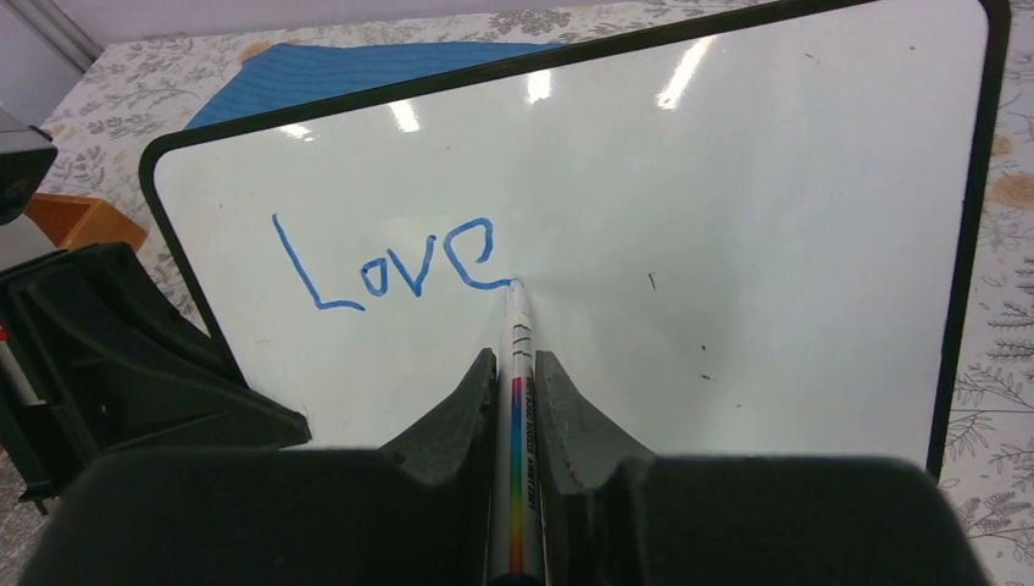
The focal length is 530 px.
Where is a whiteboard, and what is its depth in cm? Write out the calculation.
Position in the image: (705, 180)
Opposite edges: (154, 208), (973, 233)
Span in the image = √((973 − 154)² + (233 − 208)²) = 819 px
True span ≈ 30.0 cm
Distance from the camera = focal length × true span / span in the image = 530 × 30.0 / 819 = 19.4 cm
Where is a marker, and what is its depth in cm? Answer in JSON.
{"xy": [515, 543], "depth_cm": 8.3}
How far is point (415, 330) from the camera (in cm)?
21.3
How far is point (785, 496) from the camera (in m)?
0.032
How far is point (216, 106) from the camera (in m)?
0.489
